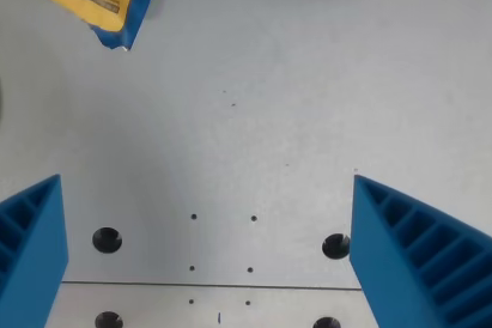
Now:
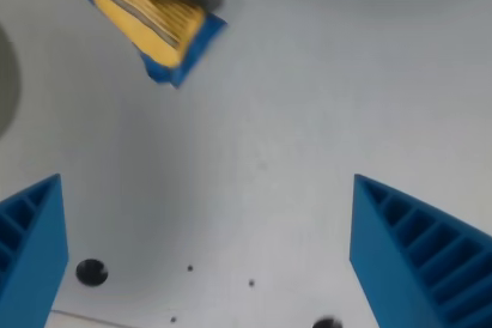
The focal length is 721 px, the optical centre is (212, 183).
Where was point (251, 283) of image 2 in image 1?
[254, 218]
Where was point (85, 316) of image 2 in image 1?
[113, 282]
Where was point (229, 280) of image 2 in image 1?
[232, 220]
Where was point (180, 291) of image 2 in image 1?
[191, 240]
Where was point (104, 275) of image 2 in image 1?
[119, 242]
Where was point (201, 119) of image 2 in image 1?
[166, 75]
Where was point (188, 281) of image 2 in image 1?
[196, 230]
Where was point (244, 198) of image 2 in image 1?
[225, 139]
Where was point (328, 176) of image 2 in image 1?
[296, 101]
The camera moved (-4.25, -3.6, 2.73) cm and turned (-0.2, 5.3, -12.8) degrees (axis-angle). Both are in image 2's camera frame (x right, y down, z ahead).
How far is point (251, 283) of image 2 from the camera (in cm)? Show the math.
In image 1: (254, 218)
Lens distortion: small
With the camera's turn undone = (254, 218) rotated by (0.2, -5.3, 12.8) degrees = (179, 216)
Parallax in x = 179 − 251 = -72 px
Pixels from centre = 179 − 212 = -33 px
Depth = (focal length × move right − pixels from centre × move ahead) / parallax = (721 × (-4.25) − (-33) × 2.73) / (-72) = (-3064.25 − (-90.09)) / (-72) = -2974.16 / (-72) = 41.3 cm
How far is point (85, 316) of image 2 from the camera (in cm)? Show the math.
In image 1: (113, 282)
Lens distortion: small
With the camera's turn undone = (113, 282) rotated by (0.2, -5.3, 12.8) degrees = (25, 249)
Parallax in y = 249 − 316 = -67 px
Pixels from centre = 249 − 183 = 66 px
Depth = (focal length × move down − pixels from centre × move ahead) / parallax = (721 × (-3.6) − 66 × 2.73) / (-67) = (-2595.6 − 180.18) / (-67) = -2775.78 / (-67) = 41.4 cm
